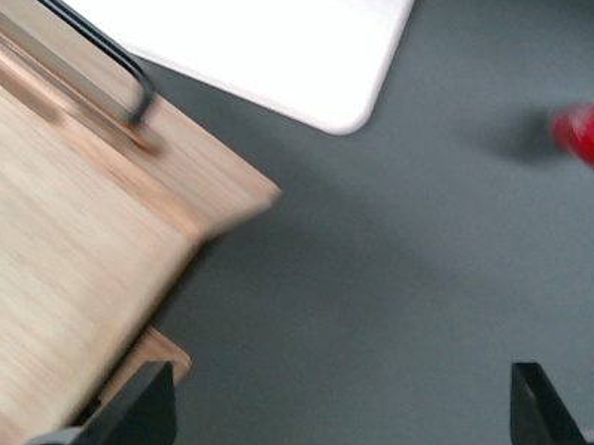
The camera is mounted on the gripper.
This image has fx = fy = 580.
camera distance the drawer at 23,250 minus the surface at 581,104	-8 cm
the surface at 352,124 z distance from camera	57 cm
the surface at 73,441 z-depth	12 cm
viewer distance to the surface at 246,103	59 cm
